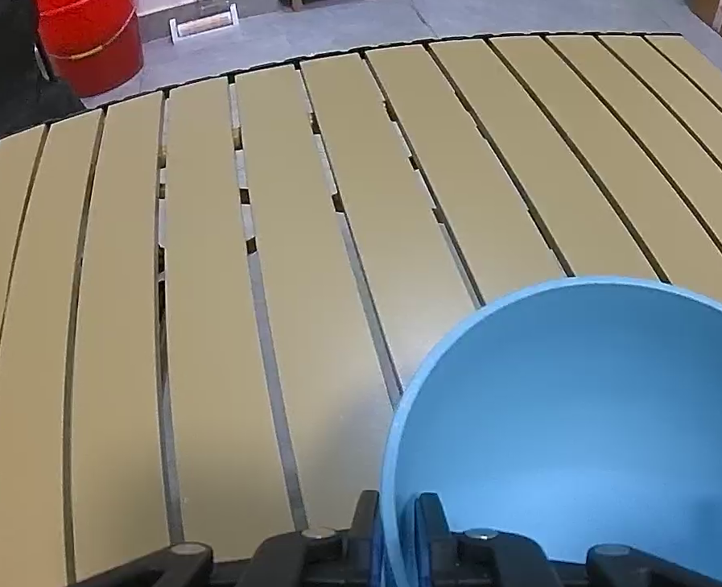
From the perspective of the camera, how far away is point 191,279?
1.158ft

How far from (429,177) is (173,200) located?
0.571 ft

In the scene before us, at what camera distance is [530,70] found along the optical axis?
0.48m

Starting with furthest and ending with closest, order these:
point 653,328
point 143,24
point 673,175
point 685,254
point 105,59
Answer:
point 143,24, point 105,59, point 673,175, point 685,254, point 653,328

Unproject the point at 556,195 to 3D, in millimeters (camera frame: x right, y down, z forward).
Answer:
(127, -67, 379)

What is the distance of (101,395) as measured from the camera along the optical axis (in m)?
0.31

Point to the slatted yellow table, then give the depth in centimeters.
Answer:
[261, 274], 35.0 centimeters

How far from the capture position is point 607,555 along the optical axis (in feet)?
0.28

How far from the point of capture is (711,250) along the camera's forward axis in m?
0.34

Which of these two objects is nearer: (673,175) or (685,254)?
(685,254)

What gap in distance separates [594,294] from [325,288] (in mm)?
186

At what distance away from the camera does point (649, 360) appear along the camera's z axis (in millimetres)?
185

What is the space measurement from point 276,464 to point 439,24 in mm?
1556

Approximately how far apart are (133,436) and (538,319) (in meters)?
0.21

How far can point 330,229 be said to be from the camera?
37.0 cm

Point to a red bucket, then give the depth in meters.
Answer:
(92,24), 1.295 meters

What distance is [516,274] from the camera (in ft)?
1.11

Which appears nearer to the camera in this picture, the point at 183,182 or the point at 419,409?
the point at 419,409

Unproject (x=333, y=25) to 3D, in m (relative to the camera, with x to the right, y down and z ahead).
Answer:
(-0.086, -0.757, 1.583)
